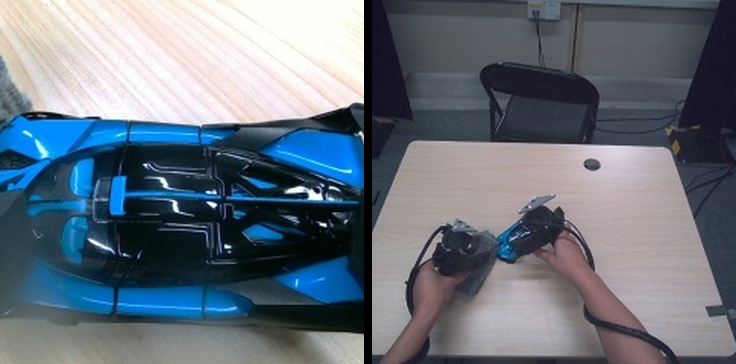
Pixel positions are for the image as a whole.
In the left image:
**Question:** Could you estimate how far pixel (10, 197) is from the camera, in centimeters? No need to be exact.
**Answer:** ~8 centimeters.

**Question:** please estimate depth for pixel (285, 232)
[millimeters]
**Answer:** ~90 millimeters.

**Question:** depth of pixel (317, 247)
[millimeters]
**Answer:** ~84 millimeters.

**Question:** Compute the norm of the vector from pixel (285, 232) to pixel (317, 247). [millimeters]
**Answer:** ~9 millimeters.

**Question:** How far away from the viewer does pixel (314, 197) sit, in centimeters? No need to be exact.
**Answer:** ~9 centimeters.

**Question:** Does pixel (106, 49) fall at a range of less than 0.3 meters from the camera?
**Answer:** Yep.

